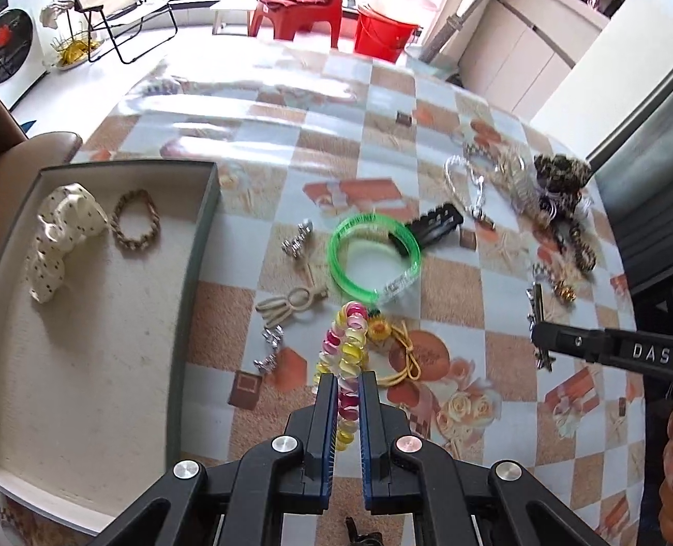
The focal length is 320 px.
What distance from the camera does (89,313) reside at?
19.4cm

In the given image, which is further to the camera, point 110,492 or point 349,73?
point 349,73

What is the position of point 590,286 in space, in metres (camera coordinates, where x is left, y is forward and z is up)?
(-0.334, 0.323, -0.010)

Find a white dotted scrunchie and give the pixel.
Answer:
[63,238]

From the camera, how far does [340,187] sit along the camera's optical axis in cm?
29.6

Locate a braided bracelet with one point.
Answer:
(136, 226)

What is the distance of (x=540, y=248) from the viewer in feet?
1.06

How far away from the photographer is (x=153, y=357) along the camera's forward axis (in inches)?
7.70

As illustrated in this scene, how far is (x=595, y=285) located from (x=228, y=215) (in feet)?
1.47

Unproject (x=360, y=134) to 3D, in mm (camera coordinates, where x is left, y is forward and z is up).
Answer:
(-26, 337, 158)

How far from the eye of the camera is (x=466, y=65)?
55.43 inches

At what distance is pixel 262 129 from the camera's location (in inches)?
12.31

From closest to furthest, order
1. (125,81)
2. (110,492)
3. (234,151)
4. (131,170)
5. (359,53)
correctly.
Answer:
(110,492) < (131,170) < (234,151) < (125,81) < (359,53)

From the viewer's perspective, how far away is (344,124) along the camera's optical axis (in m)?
0.34

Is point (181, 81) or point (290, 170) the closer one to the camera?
point (290, 170)

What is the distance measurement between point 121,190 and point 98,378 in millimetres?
168

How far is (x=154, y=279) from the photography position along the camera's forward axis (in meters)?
0.22

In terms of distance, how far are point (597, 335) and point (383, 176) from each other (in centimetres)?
24.6

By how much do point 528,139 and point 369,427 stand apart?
20.70 inches

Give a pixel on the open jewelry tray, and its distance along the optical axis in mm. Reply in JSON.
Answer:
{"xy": [200, 251], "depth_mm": 227}

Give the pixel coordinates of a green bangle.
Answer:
(374,259)
